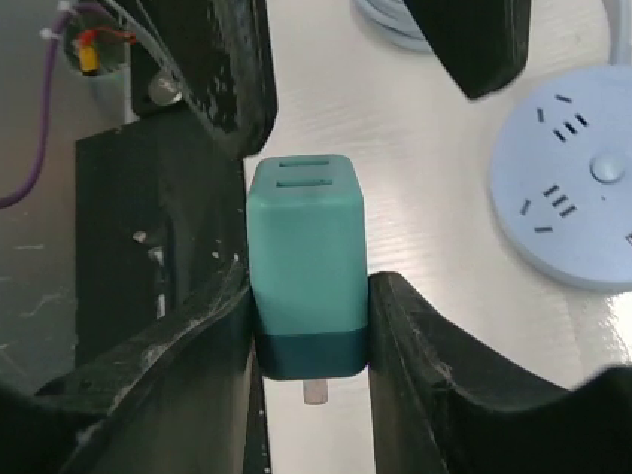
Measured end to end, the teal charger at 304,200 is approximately 5.3 cm.
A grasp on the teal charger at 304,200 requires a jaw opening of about 2.5 cm.
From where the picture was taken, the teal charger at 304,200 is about 12.3 cm away.
